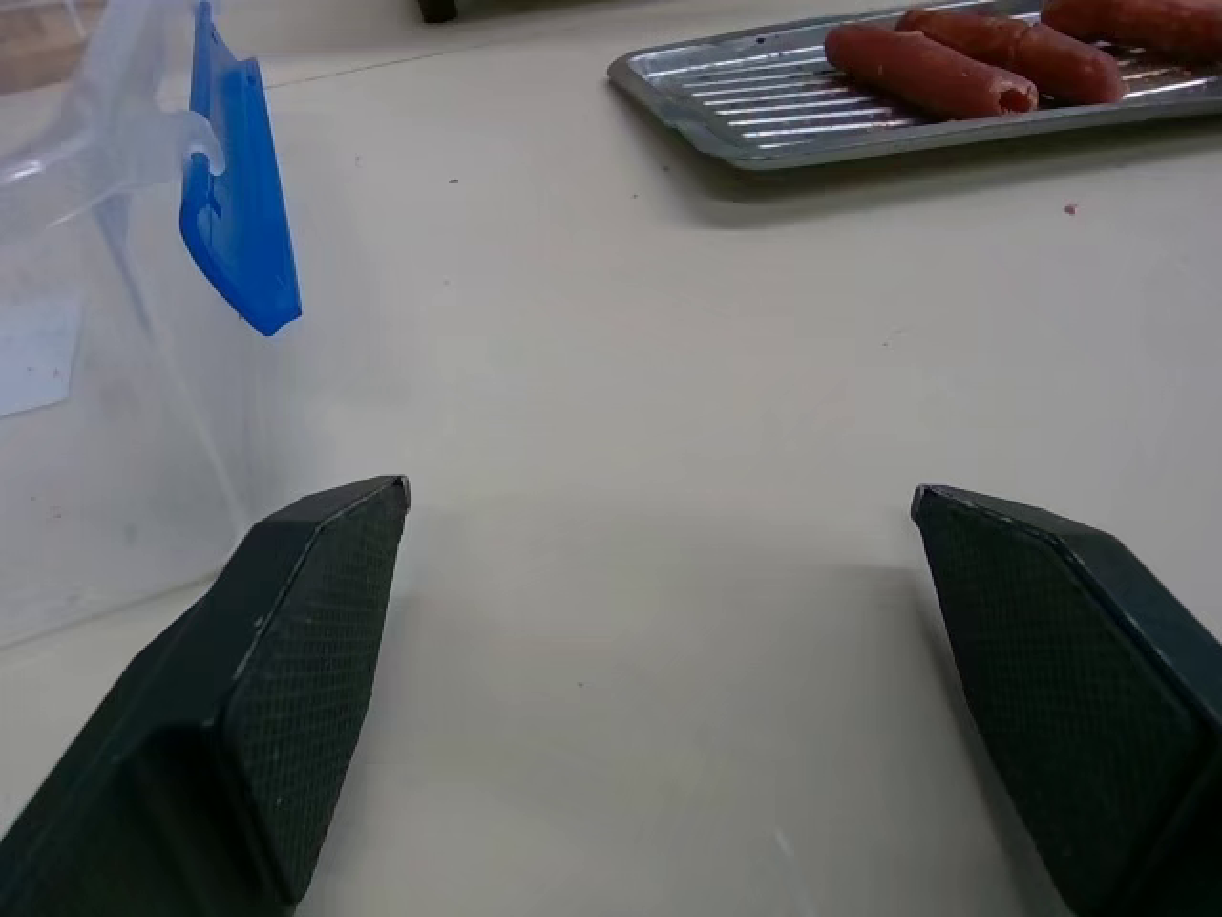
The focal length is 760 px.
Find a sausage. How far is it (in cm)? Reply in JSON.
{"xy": [905, 65], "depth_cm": 22.8}
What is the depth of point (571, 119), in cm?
24.4
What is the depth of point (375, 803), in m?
0.09
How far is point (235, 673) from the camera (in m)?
0.06
